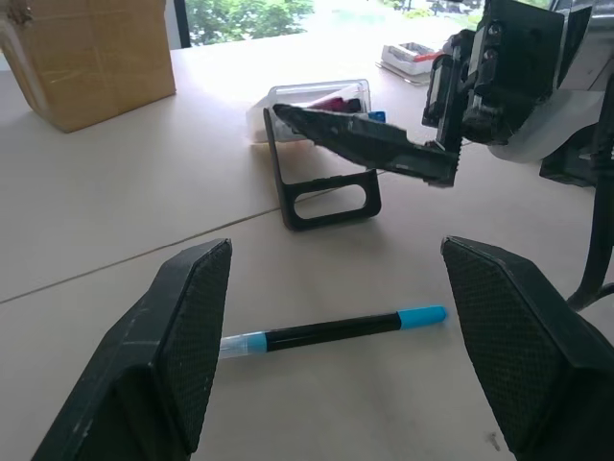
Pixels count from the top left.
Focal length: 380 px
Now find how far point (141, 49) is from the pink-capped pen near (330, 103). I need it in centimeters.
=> 24.2 cm
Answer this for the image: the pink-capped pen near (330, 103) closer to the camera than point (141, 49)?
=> Yes
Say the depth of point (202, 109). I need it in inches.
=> 17.6 in
